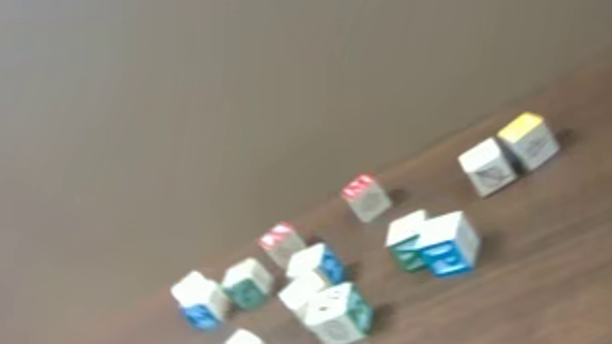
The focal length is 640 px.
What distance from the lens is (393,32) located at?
58.4 centimetres

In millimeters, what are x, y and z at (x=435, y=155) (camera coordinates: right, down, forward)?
(126, -16, 605)

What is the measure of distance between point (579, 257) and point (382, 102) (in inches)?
11.54

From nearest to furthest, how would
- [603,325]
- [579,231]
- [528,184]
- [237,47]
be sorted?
[603,325] < [579,231] < [528,184] < [237,47]

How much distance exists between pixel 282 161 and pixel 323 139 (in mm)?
51

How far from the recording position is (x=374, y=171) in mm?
657

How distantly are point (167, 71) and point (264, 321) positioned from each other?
0.866ft

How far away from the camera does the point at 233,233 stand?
2.373ft

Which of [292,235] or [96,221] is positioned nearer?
[292,235]

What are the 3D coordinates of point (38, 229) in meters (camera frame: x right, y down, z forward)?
(-0.300, 0.065, 0.759)

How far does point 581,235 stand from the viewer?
0.38 m

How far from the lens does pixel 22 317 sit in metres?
0.83

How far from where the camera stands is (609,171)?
0.42 m

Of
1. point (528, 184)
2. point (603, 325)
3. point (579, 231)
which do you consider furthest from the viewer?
point (528, 184)

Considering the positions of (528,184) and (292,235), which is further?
(292,235)

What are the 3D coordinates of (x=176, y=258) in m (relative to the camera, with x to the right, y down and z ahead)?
(-0.145, 0.100, 0.752)

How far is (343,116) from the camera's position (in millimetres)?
634

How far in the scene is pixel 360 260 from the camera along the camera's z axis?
52.7 centimetres

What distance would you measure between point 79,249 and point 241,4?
35.8 cm

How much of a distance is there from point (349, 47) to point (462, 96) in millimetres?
120

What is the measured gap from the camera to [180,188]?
2.311ft

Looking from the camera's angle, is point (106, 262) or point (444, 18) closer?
point (444, 18)

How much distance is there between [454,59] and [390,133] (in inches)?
3.93
